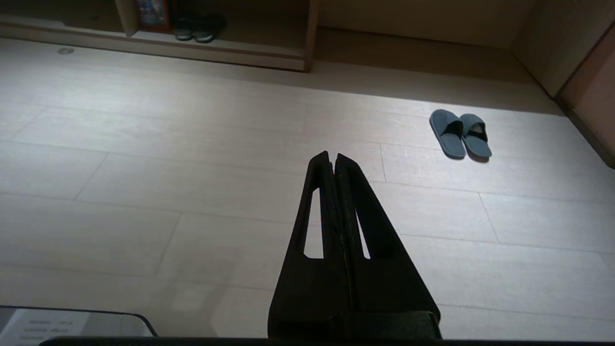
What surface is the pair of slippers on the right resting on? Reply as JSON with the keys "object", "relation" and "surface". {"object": "pair of slippers", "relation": "on", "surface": "floor"}
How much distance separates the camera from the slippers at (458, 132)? 47.2in.
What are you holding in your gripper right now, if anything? Nothing, the gripper is empty.
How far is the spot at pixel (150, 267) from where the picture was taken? Estimated at 29.3in.
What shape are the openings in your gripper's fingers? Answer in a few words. Roughly triangular, narrowing towards the tips.
